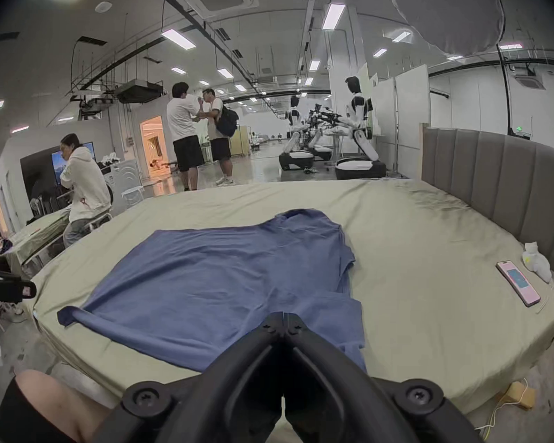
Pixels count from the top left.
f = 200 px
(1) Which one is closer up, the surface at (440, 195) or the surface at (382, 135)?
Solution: surface at (440, 195)
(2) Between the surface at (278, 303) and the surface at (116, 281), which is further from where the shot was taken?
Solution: surface at (116, 281)
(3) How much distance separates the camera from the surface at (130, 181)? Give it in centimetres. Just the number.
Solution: 242
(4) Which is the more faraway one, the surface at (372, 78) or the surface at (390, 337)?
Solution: surface at (372, 78)
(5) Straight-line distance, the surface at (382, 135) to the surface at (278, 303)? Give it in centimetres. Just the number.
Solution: 410
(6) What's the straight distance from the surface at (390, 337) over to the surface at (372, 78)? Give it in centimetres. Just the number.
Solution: 487
